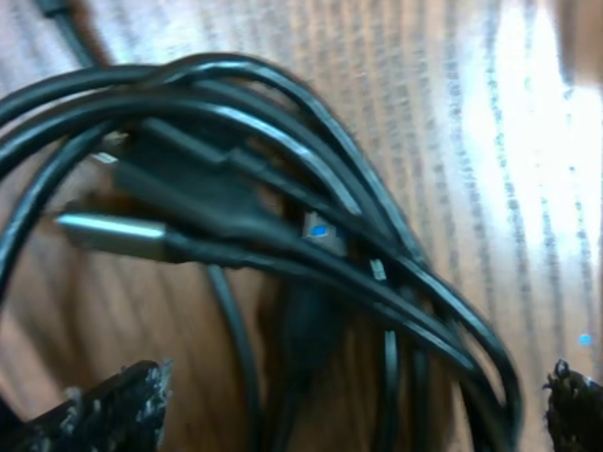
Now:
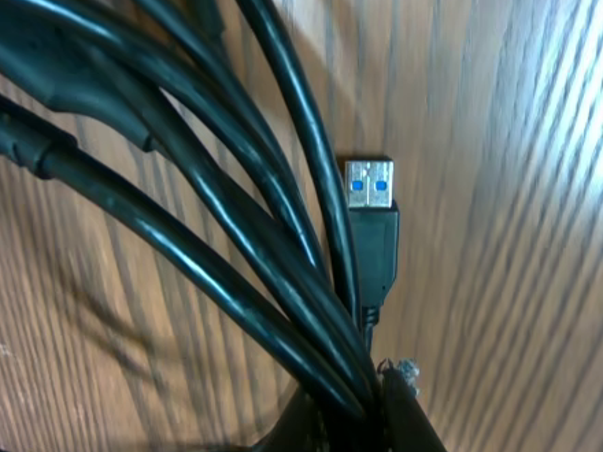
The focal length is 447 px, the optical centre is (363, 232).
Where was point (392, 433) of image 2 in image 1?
on the gripper
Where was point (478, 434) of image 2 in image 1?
out of view
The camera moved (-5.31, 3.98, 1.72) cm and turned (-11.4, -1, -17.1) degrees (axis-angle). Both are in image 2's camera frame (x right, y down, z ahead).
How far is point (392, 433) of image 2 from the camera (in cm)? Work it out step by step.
Match in image 1: it moves with the camera, so can't triangulate
Depth by eye ≈ 6.6 cm
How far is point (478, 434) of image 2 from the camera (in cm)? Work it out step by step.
Match in image 1: out of view, so can't triangulate
Depth by eye ≈ 16.1 cm
